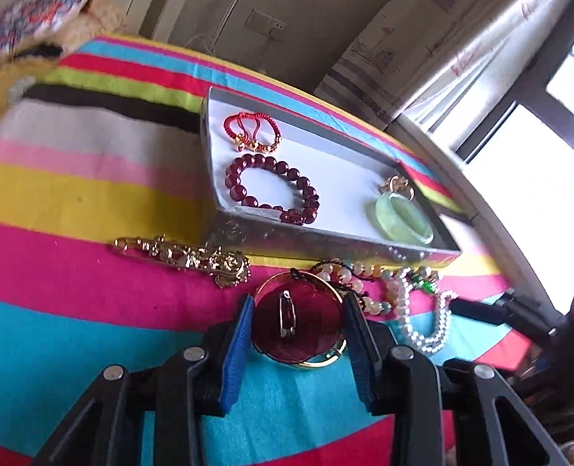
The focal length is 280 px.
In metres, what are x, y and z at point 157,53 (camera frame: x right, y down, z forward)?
(-0.199, -0.271, 0.324)

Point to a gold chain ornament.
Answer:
(192, 259)

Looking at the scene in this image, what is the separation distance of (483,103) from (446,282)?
3.142 ft

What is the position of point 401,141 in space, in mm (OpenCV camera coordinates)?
(351, -282, 775)

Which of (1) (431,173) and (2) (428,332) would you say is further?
(1) (431,173)

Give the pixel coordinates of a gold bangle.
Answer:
(316, 363)

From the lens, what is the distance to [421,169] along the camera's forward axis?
60.6 cm

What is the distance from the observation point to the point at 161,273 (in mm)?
132

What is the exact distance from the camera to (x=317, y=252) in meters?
0.189

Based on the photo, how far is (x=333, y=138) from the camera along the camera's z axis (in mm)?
325

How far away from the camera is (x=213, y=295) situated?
5.54 inches

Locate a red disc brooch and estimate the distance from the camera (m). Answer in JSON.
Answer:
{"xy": [300, 320], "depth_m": 0.130}

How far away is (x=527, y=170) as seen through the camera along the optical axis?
2.506 ft

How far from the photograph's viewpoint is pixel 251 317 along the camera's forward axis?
119 millimetres

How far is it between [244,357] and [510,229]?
2.206ft

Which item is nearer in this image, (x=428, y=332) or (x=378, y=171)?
(x=428, y=332)

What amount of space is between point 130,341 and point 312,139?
0.928ft

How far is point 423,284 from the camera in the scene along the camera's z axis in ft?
0.816

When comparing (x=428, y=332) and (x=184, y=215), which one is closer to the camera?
(x=184, y=215)
